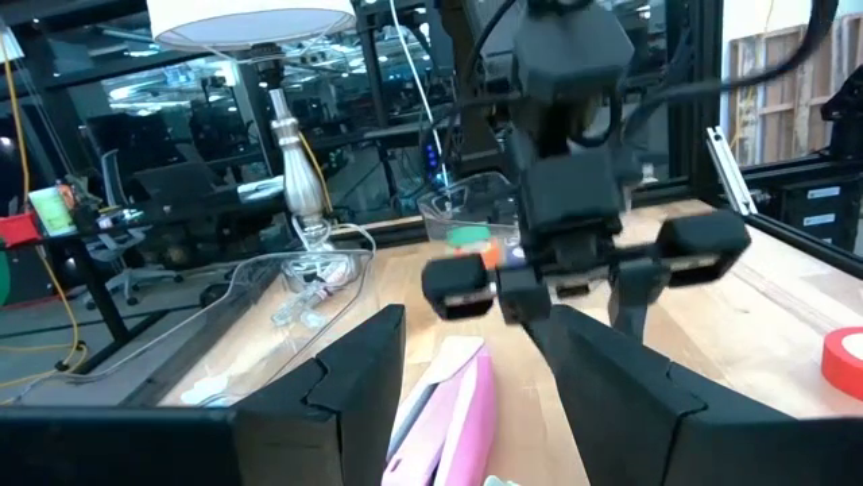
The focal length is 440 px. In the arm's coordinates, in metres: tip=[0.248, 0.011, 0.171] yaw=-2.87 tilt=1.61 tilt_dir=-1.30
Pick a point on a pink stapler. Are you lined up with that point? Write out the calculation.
Pink stapler: at (452, 407)
Where the gripper would land if lowered straight down: below the picture
Gap right in the picture ≈ -0.025 m
Gap up in the picture ≈ 0.167 m
Picture right, in the arm's axes = (cos(yaw), sin(yaw)) = (cos(-2.87), sin(-2.87)) = (-0.963, -0.268)
Picture up, in the arm's axes = (-sin(yaw), cos(yaw)) = (0.268, -0.963)
Move = gap right · picture right + gap up · picture up = -0.025 · (-0.963, -0.268) + 0.167 · (0.268, -0.963) = (0.069, -0.154) m
New position = tip + move = (0.248, 0.011) + (0.069, -0.154) = (0.317, -0.143) m
Length of the move = √(0.069² + (-0.154)²) = 0.169 m
Lined up (within 0.02 m)? 0.169 ≥ 0.02, so no
